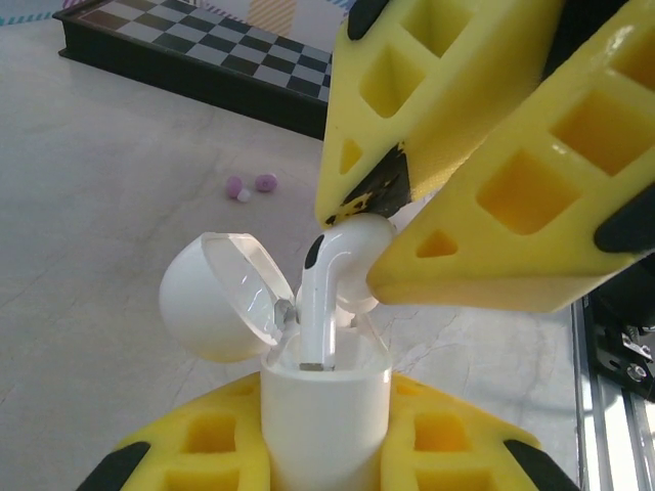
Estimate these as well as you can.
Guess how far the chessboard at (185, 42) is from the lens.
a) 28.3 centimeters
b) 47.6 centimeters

b) 47.6 centimeters

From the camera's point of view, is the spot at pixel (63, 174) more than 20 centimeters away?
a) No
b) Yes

b) Yes

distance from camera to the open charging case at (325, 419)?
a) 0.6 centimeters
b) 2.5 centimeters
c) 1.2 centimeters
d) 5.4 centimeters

d) 5.4 centimeters

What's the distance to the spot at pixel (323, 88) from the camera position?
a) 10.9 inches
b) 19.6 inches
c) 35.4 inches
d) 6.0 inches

b) 19.6 inches

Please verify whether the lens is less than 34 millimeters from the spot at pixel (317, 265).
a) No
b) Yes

a) No

